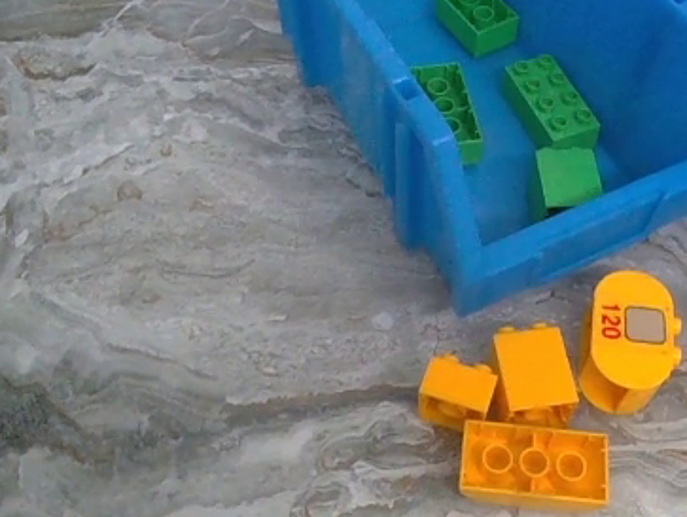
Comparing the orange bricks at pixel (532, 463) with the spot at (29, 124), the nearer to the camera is the orange bricks at pixel (532, 463).
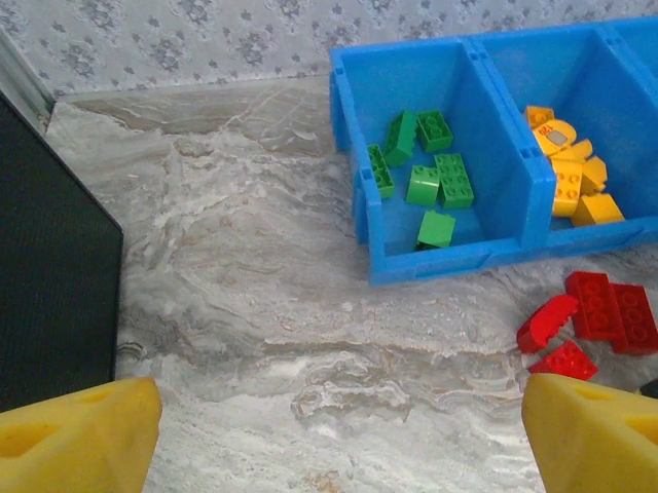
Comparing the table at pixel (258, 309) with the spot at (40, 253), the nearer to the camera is the spot at (40, 253).
